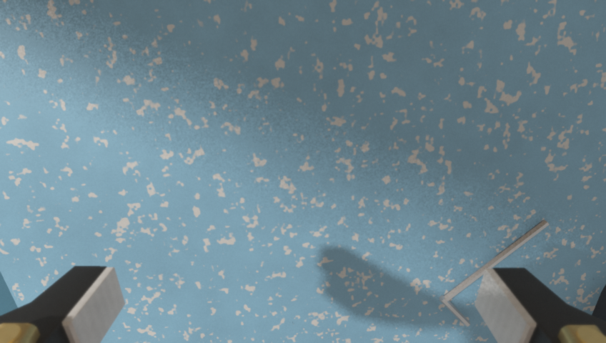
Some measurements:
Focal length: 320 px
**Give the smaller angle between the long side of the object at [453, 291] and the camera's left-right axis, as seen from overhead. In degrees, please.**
44 deg.

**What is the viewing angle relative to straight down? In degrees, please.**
17 deg.

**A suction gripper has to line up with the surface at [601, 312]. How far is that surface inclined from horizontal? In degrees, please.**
90 deg.

